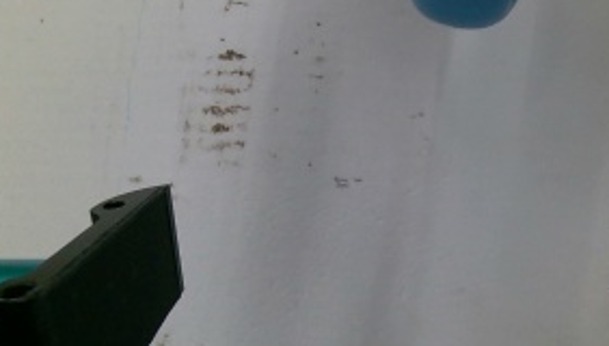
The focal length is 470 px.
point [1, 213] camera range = 0.31 m
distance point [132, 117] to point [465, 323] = 0.23 m
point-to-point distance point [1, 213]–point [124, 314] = 0.28 m
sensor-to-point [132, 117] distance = 0.30 m
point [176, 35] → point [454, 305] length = 0.23 m
